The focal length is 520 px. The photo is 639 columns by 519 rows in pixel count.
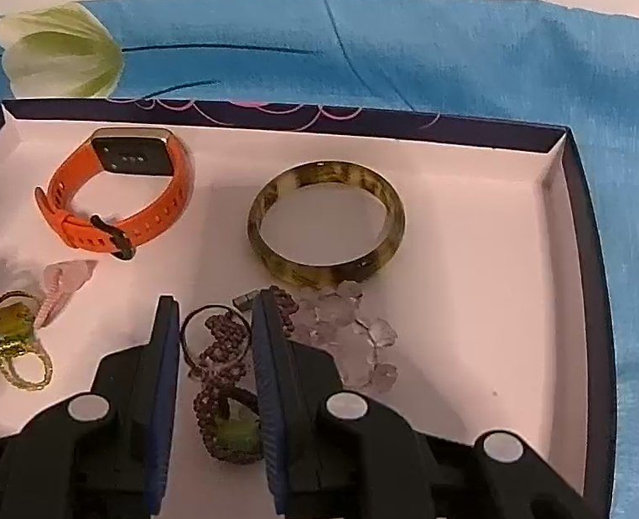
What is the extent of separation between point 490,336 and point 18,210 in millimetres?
220

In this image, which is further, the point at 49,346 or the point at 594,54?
the point at 594,54

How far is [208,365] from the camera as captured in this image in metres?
0.157

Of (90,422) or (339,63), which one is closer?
(90,422)

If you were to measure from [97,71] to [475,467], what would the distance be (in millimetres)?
335

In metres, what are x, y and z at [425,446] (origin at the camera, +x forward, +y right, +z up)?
(0.081, 0.019, -0.031)

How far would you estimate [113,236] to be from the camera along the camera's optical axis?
0.189 m

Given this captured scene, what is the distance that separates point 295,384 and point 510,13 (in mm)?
234

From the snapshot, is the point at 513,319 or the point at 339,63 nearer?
the point at 513,319

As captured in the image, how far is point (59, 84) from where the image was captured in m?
0.324

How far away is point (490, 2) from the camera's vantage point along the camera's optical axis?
0.788ft

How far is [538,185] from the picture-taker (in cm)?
20.9

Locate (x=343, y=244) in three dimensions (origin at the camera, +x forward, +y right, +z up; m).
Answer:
(0.199, 0.009, 0.006)

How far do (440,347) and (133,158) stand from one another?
158mm

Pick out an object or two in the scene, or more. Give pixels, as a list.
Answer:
- clear bead string (355, 334)
- dark beaded bracelet (226, 393)
- yellow-green chain (15, 343)

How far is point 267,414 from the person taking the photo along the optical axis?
89 millimetres

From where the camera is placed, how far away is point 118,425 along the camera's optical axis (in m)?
0.077

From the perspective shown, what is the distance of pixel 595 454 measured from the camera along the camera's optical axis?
0.392 feet
